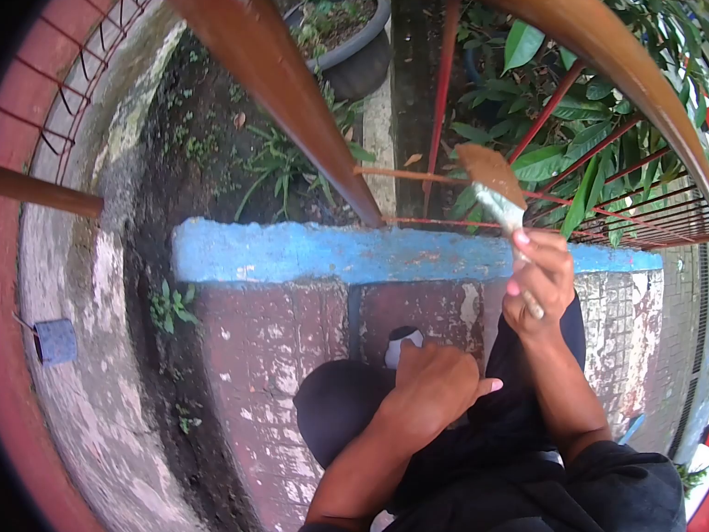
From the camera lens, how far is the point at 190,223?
554 millimetres

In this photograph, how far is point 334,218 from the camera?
1.066 metres

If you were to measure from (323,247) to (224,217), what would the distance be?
1.067ft

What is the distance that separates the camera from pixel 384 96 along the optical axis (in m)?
1.016

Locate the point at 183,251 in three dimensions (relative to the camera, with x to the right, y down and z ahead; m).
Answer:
(-0.379, -0.028, 0.543)

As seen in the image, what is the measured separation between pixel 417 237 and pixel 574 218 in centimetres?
40.0

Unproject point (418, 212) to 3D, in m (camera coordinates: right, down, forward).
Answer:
(0.278, -0.235, 1.207)

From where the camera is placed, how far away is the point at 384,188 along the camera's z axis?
99.3 centimetres

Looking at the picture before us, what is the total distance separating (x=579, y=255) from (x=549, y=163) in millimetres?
822

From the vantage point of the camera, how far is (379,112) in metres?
1.018

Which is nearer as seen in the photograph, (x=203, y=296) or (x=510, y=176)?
(x=510, y=176)

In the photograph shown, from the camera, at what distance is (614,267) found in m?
0.970

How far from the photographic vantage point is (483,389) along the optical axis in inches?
11.26

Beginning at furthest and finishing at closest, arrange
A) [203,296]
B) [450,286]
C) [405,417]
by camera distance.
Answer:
[450,286], [203,296], [405,417]

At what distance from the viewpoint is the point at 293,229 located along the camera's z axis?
1.994 feet

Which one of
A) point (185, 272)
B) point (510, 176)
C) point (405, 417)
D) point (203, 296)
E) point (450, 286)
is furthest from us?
point (450, 286)

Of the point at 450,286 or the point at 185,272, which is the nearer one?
the point at 185,272

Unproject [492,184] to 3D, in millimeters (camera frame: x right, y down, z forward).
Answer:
(142, -86, 263)

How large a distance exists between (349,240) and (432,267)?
0.727 ft

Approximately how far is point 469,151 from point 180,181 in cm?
61.0

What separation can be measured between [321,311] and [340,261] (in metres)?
0.116

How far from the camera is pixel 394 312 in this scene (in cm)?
74.6

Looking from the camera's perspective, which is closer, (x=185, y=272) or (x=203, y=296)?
(x=185, y=272)
